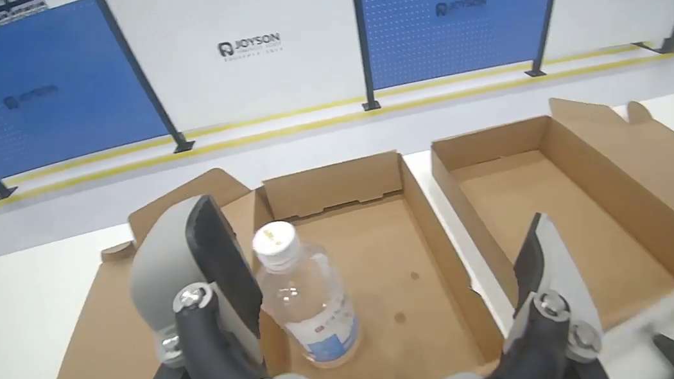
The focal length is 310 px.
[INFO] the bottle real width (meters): 0.060
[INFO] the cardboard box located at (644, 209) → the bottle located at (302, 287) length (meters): 0.420
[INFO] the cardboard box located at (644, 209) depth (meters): 0.372
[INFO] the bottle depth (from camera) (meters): 0.227
